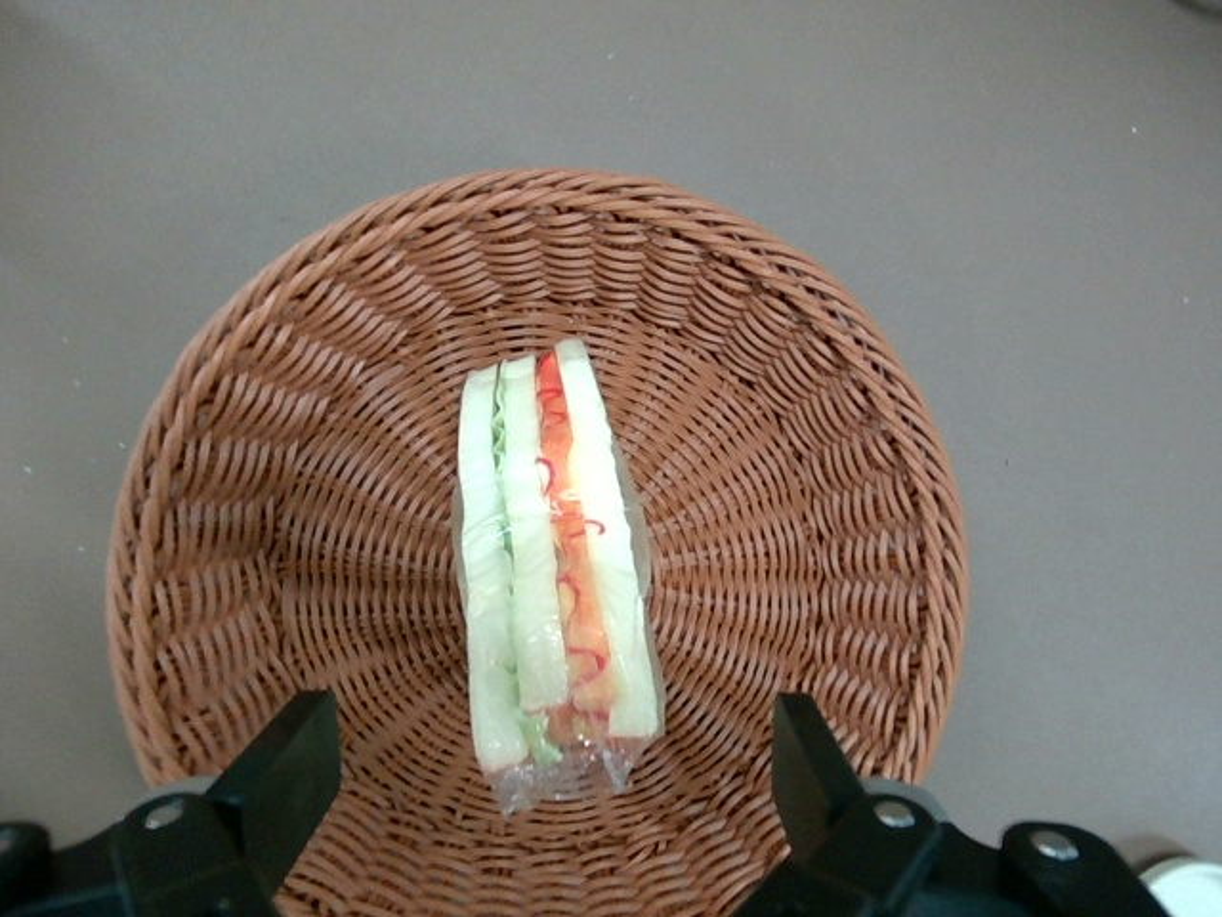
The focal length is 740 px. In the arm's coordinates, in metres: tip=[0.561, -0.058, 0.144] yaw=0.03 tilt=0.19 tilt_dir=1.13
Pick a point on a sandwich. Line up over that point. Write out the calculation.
Sandwich: pixel (556, 575)
Spot straight below the gripper: (559, 683)
Gap right in the image ≈ 0.000 m
Gap up in the image ≈ 0.023 m
Image right, in the arm's axes = (cos(yaw), sin(yaw)) = (cos(0.03), sin(0.03)) = (1.000, 0.030)
Image up, in the arm's axes = (-sin(yaw), cos(yaw)) = (-0.030, 1.000)
Move = gap right × image right + gap up × image up = 0.000 × (1.000, 0.030) + 0.023 × (-0.030, 1.000) = (-0.001, 0.023) m
Goal = tip + move = (0.561, -0.058) + (-0.001, 0.023) = (0.560, -0.035) m
Distance to move = √((-0.001)² + 0.023²) = 0.023 m
Lined up before moving (within 0.02 m)? 0.023 ≥ 0.02, so no
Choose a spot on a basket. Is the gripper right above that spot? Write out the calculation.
Basket: pixel (251, 497)
Spot straight below the gripper: (559, 683)
Gap right in the image ≈ -0.112 m
Gap up in the image ≈ 0.042 m
Image right, in the arm's axes = (cos(yaw), sin(yaw)) = (cos(0.03), sin(0.03)) = (1.000, 0.030)
Image up, in the arm's axes = (-sin(yaw), cos(yaw)) = (-0.030, 1.000)
Move = gap right × image right + gap up × image up = -0.112 × (1.000, 0.030) + 0.042 × (-0.030, 1.000) = (-0.113, 0.039) m
Goal = tip + move = (0.561, -0.058) + (-0.113, 0.039) = (0.448, -0.019) m
Distance to move = √((-0.113)² + 0.039²) = 0.120 m
Lined up (within 0.02 m)? 0.120 ≥ 0.02, so no
